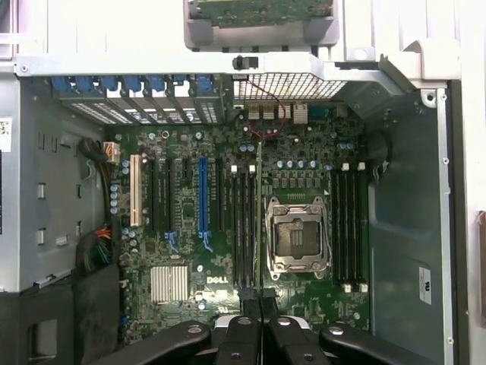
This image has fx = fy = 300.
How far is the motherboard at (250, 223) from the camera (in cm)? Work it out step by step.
Physical size: about 30.5 cm
Endpoints: (121, 231), (366, 216)
Apparent size = sqrt((366 - 121)^2 + (231 - 216)^2) = 245 px
Depth = focal length * physical size / apparent size = 300 * 30.5 / 245 = 37.3 cm
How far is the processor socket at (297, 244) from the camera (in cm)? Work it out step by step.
Physical size: about 8.3 cm
Endpoints: (296, 204), (299, 272)
Apparent size = sqrt((299 - 296)^2 + (272 - 204)^2) = 68 px
Depth = focal length * physical size / apparent size = 300 * 8.3 / 68 = 36.6 cm
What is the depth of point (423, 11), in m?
0.408
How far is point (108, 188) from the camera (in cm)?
36.8
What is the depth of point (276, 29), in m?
0.390
